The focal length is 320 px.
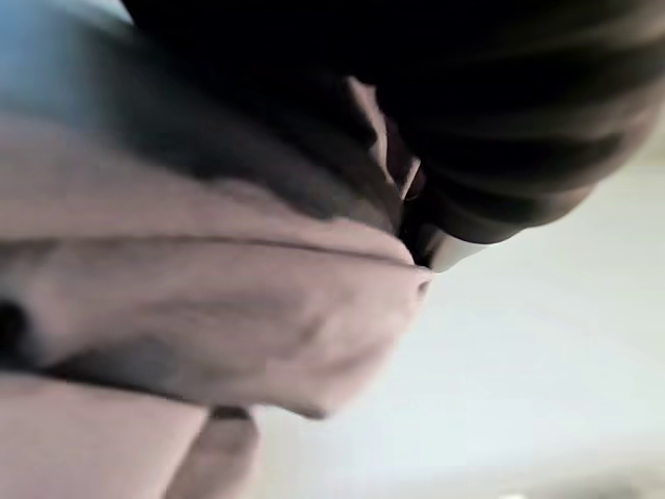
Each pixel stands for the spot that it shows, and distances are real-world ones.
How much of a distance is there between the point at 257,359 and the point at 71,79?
0.07 metres

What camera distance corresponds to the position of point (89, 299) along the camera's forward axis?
6.2cm

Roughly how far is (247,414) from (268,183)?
63mm

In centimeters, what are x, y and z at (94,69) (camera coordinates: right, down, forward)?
(-5.5, -4.4, 7.2)

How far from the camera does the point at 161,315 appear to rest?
0.228ft

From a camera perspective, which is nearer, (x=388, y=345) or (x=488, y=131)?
(x=488, y=131)

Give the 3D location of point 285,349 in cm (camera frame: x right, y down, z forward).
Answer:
(-1.4, 2.0, 8.1)

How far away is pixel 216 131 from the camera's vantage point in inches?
3.17

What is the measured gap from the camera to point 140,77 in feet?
0.25

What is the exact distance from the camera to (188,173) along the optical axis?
0.07m

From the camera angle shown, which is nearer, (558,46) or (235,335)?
(558,46)

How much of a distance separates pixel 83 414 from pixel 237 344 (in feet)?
0.10

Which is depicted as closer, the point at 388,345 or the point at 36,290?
the point at 36,290

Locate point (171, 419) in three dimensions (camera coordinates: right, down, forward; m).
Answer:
(-0.036, 0.032, 0.070)

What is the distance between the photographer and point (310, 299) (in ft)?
0.26

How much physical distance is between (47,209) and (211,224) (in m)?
0.03

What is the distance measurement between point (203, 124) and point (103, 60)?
0.02m

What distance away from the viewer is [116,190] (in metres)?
0.07

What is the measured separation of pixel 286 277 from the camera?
7.8 centimetres

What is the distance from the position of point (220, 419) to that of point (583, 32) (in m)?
0.11

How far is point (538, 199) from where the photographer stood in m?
0.08
